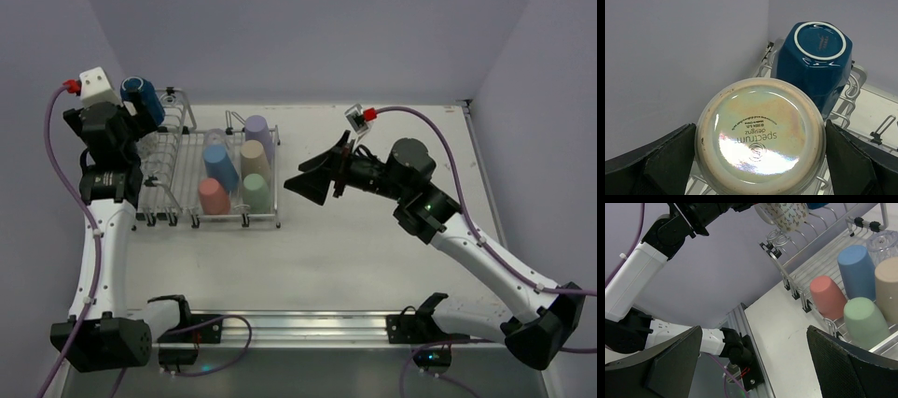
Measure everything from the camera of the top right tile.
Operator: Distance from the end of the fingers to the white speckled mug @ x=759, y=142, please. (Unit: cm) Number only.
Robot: 1.3
